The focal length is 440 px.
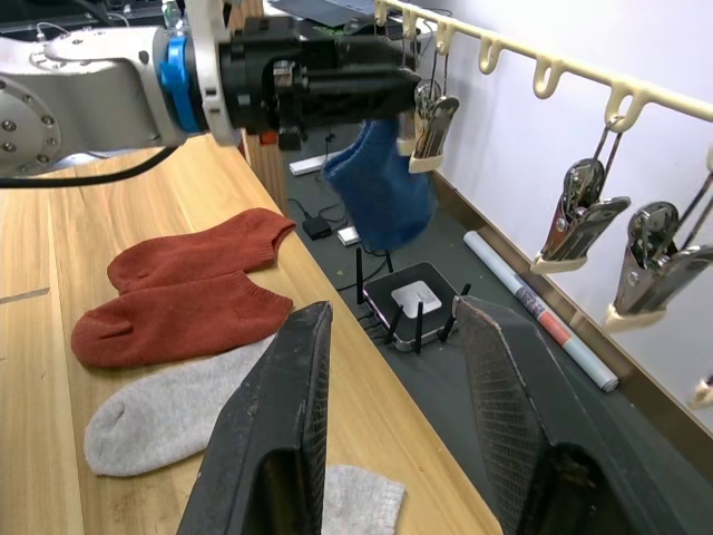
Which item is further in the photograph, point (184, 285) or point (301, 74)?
point (184, 285)

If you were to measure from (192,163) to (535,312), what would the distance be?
0.97 metres

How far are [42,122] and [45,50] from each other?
1.48 inches

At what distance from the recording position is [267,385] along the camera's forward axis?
0.228ft

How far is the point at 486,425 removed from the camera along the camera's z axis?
8.2cm

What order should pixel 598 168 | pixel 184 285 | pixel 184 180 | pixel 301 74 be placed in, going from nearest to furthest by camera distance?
pixel 598 168 < pixel 301 74 < pixel 184 285 < pixel 184 180

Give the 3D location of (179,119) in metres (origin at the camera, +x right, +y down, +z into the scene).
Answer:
(-0.104, -0.085, 0.252)

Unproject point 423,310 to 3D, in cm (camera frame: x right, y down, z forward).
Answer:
(17.2, 11.9, 115.4)

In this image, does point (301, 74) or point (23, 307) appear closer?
point (301, 74)

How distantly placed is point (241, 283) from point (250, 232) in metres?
0.08

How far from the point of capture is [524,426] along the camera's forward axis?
0.212ft

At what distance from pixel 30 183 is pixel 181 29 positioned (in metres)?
0.14

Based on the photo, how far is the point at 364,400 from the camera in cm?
36.9

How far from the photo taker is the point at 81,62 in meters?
0.22

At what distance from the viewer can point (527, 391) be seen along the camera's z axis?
0.211 feet

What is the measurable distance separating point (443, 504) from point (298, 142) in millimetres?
269

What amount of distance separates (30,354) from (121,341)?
3.53 inches

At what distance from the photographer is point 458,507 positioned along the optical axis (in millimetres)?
309

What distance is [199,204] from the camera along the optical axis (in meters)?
0.56

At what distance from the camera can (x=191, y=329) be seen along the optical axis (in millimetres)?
403

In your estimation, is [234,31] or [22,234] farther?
[22,234]

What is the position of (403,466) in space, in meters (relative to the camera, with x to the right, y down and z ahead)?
(0.034, 0.153, 0.330)

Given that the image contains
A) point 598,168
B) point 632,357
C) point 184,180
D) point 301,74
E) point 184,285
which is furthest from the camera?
point 632,357
